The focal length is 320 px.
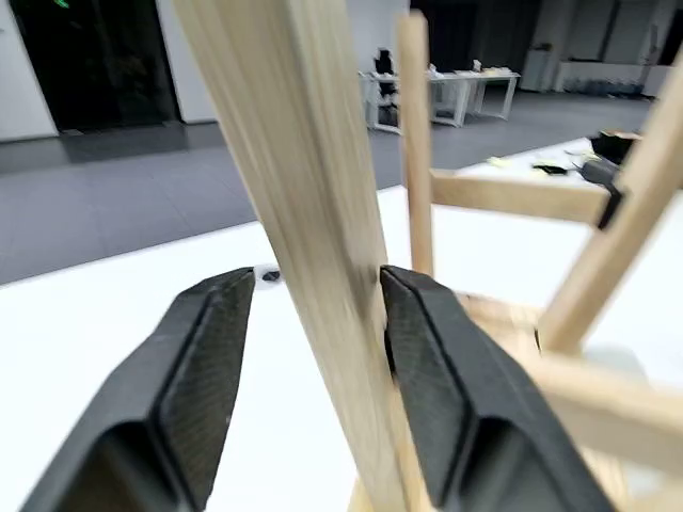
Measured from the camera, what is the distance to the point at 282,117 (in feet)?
0.195

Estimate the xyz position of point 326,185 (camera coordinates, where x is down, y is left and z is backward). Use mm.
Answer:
(-17, 2, -66)

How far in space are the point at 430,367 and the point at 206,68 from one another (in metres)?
0.066

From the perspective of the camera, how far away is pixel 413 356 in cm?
7.0

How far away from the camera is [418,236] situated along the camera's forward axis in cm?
23.6

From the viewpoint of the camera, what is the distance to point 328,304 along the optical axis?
0.079 m

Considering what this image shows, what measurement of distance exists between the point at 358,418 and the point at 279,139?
0.294 ft

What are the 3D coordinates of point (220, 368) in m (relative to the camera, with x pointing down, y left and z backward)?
(0.022, 0.026, -0.071)

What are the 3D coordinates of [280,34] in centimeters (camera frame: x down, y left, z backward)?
(-3.8, 0.9, -5.2)

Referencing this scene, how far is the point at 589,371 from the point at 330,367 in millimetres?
108

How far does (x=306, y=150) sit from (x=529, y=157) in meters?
0.907

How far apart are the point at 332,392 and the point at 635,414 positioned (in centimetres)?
11.2

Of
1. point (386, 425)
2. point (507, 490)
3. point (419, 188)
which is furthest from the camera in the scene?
point (419, 188)

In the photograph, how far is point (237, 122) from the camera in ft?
0.197

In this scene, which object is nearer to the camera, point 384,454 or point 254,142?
point 254,142

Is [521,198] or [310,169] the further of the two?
[521,198]

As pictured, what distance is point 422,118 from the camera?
189mm

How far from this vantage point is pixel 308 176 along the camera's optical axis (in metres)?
0.065

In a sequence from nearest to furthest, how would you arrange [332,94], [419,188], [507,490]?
1. [507,490]
2. [332,94]
3. [419,188]

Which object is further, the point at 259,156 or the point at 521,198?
the point at 521,198

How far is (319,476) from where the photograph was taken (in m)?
0.204

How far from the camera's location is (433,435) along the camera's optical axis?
0.060 meters

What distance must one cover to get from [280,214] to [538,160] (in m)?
0.881
